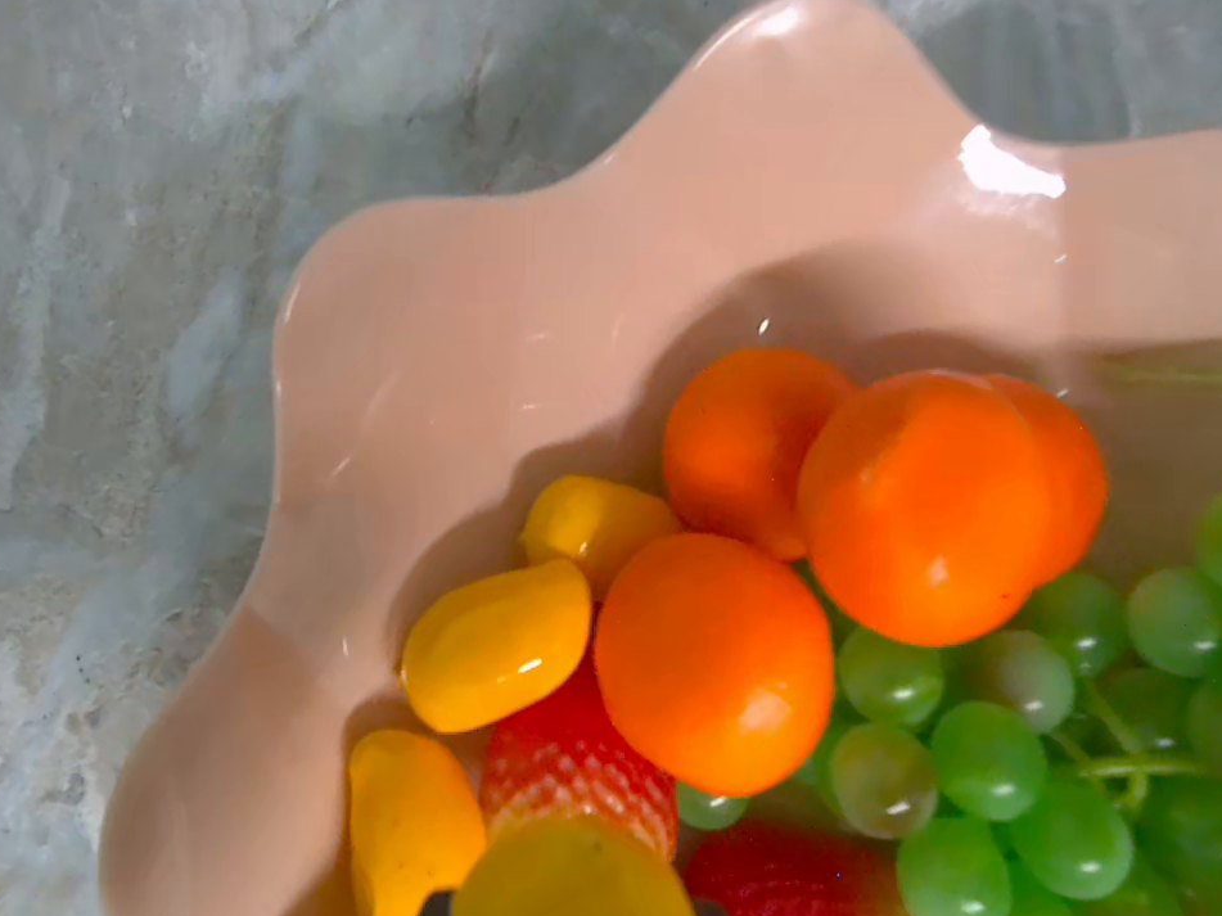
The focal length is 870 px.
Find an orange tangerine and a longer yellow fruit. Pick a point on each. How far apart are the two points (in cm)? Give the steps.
Orange tangerine: at (927, 474), depth ≈ 13.8 cm
Longer yellow fruit: at (497, 640), depth ≈ 16.3 cm
Offset across the image ≈ 7.7 cm
Depth offset = 16.3 − 13.8 = 2.5 cm
Total distance = √(offset across the image² + depth offset²) = √(7.7² + 2.5²) = 8.1 cm
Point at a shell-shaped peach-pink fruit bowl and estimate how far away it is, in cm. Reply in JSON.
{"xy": [806, 207], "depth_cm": 17.7}
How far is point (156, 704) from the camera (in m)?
0.203
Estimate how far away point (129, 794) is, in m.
0.136
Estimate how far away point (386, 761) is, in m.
0.160
